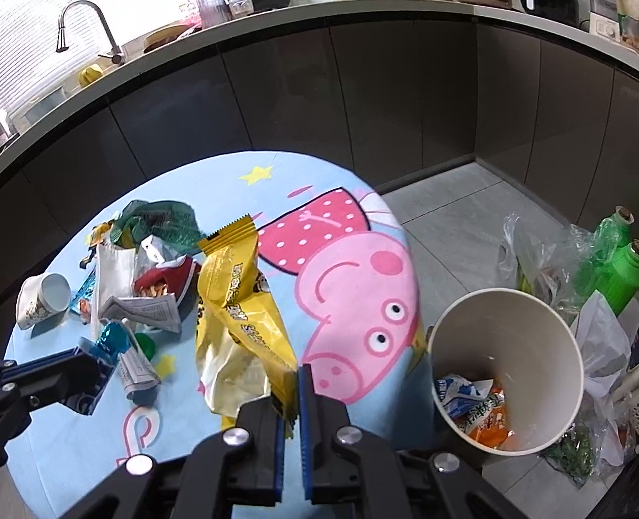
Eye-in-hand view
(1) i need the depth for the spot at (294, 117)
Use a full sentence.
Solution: The spot at (294, 117) is at a depth of 928 mm.
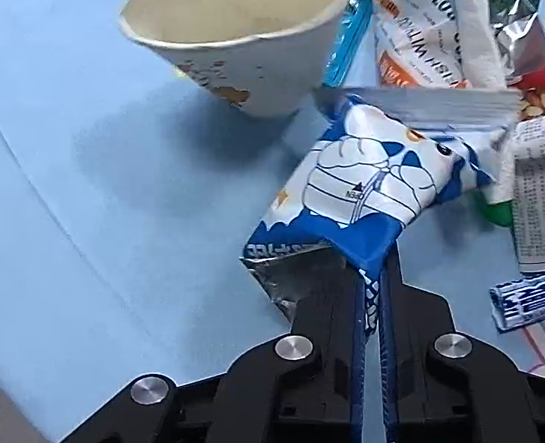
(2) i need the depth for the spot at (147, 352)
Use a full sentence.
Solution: The spot at (147, 352) is at a depth of 181 mm.
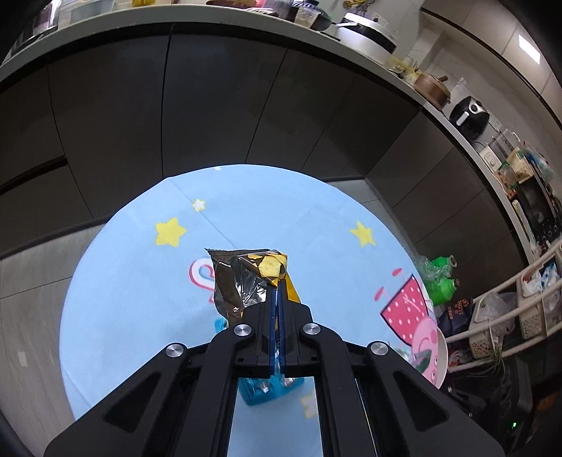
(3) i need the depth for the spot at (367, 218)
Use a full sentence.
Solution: The spot at (367, 218) is at a depth of 368 mm.
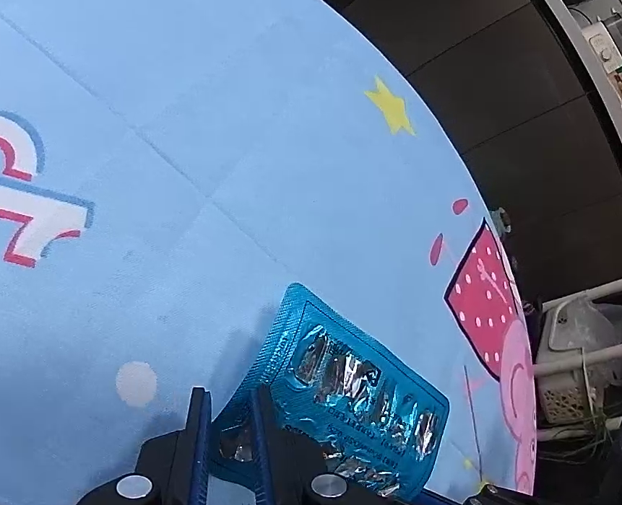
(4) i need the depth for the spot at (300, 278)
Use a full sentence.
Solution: The spot at (300, 278) is at a depth of 182 mm.
